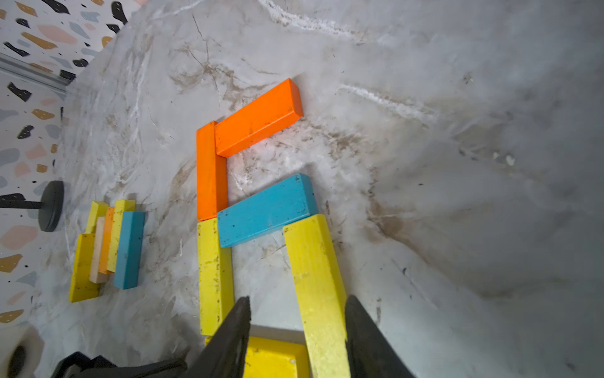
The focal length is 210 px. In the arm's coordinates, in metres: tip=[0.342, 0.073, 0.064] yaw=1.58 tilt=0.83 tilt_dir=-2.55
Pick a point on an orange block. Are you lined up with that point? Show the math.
Orange block: pixel (273, 112)
Where the gripper would land if lowered straight down: (331, 290)
Error right in the picture: about -0.044 m
Error up in the picture: about 0.119 m
Picture right, in the arm's axes = (cos(yaw), sin(yaw)) = (cos(1.58), sin(1.58)) = (-0.009, 1.000)
Picture up, in the arm's axes = (-sin(yaw), cos(yaw)) = (-1.000, -0.009)
Move = error right * picture right + error up * picture up = -0.044 * (-0.009, 1.000) + 0.119 * (-1.000, -0.009) = (-0.119, -0.045) m
New position = tip + move = (0.342, 0.073) + (-0.119, -0.045) = (0.223, 0.028) m
Length of the move = sqrt((-0.119)^2 + (-0.045)^2) = 0.127 m
Lined up (within 0.02 m)? 0.127 >= 0.02, so no
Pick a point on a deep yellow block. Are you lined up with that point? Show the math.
Deep yellow block: pixel (126, 205)
Where the gripper would land if lowered straight down: (331, 290)
Error right in the picture: about -0.297 m
Error up in the picture: about 0.064 m
Picture right, in the arm's axes = (cos(yaw), sin(yaw)) = (cos(1.58), sin(1.58)) = (-0.009, 1.000)
Picture up, in the arm's axes = (-sin(yaw), cos(yaw)) = (-1.000, -0.009)
Move = error right * picture right + error up * picture up = -0.297 * (-0.009, 1.000) + 0.064 * (-1.000, -0.009) = (-0.061, -0.298) m
New position = tip + move = (0.342, 0.073) + (-0.061, -0.298) = (0.281, -0.225) m
Length of the move = sqrt((-0.061)^2 + (-0.298)^2) = 0.304 m
Lined up (within 0.02 m)? 0.304 >= 0.02, so no
